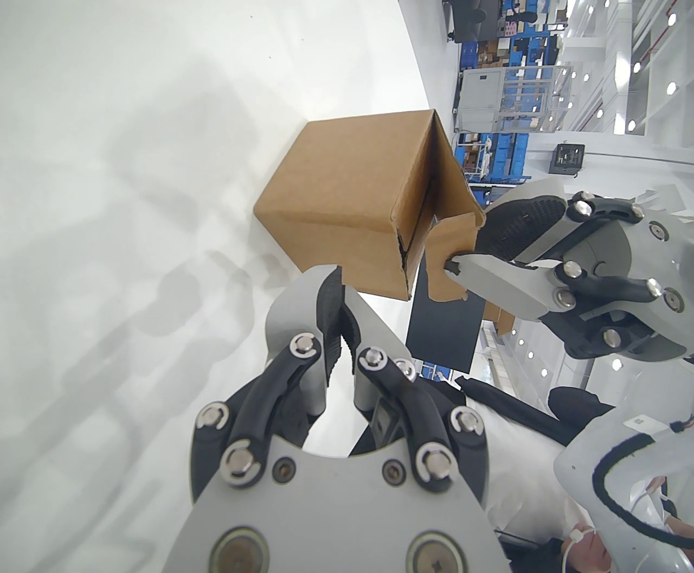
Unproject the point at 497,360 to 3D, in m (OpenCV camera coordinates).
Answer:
(3.754, 1.657, 6.002)

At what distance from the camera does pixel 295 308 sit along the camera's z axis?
88mm

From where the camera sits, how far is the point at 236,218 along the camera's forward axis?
0.14 m

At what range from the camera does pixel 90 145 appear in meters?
0.08

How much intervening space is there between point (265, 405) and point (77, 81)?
0.11m

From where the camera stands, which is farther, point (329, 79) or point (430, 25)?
point (430, 25)

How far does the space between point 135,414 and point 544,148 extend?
8.61 meters

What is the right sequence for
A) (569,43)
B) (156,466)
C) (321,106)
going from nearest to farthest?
(156,466) < (321,106) < (569,43)

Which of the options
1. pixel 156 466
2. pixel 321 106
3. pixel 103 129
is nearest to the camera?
pixel 103 129

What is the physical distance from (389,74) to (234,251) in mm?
287

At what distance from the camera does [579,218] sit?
0.13 m

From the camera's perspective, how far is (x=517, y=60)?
212.20 inches

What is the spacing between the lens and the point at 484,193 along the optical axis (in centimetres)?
667.5

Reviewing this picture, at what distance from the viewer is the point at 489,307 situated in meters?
1.15

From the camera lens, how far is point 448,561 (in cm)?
4.7

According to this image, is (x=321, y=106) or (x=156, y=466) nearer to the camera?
(x=156, y=466)

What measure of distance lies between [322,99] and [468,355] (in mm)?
1216

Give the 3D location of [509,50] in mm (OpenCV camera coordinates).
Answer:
(3927, -5513, 5459)

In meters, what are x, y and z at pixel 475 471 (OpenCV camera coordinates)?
(0.033, 0.044, 0.061)

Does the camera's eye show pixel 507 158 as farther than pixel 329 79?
Yes

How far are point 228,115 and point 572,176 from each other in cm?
875.2

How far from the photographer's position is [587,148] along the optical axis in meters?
5.72

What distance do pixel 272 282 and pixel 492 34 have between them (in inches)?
207.33
